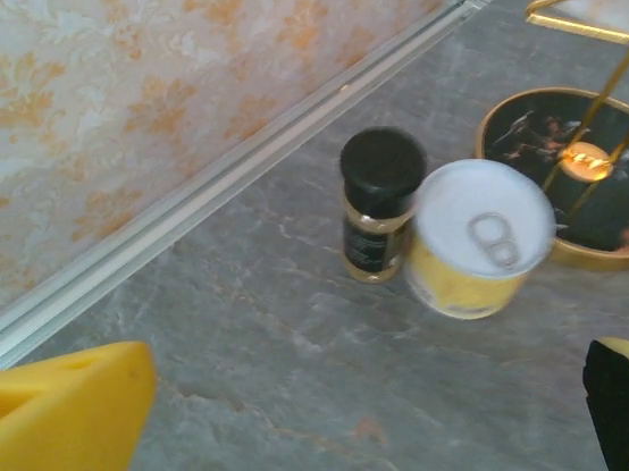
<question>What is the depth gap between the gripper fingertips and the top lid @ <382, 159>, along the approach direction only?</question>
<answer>about 5.0 in</answer>
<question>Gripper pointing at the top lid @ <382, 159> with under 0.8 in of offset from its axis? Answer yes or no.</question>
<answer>yes</answer>
